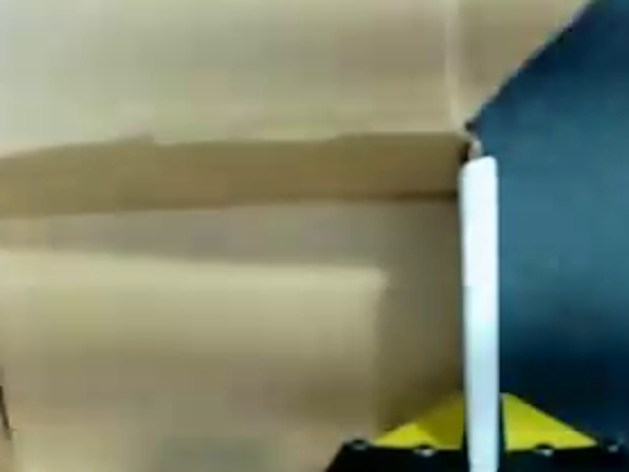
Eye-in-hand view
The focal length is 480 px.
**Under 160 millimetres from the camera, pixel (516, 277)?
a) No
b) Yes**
b)

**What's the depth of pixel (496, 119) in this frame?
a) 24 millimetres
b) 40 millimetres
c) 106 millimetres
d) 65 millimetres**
c)

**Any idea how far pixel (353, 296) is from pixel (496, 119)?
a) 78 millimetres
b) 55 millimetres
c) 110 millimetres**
b)

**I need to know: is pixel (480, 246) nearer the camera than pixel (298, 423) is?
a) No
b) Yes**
b)

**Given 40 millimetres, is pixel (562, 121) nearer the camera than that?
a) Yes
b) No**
b)

